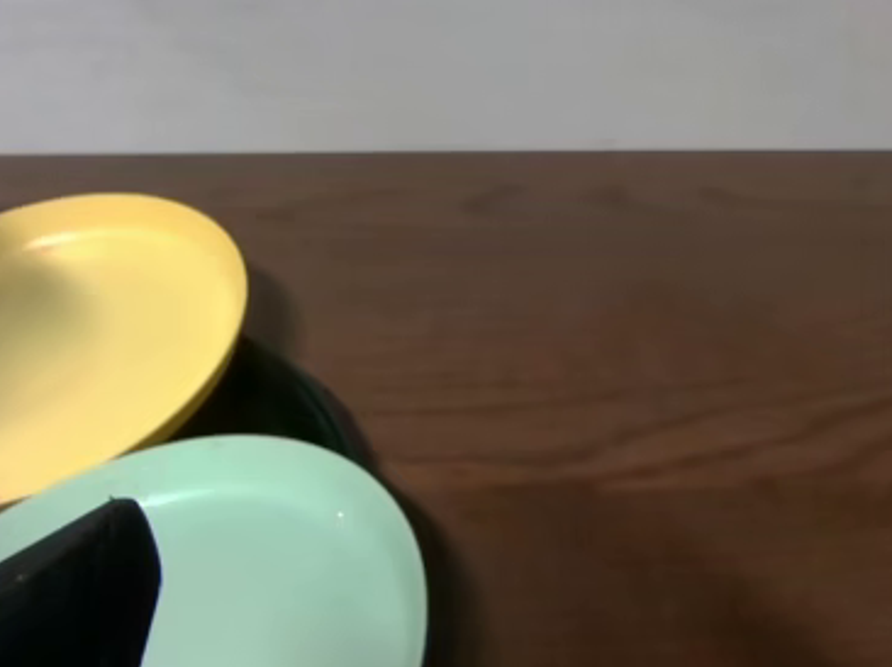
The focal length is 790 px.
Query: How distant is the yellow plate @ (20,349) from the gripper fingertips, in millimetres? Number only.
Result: 349
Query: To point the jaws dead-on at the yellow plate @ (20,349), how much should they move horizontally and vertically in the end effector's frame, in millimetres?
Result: 230 to the left, 114 down
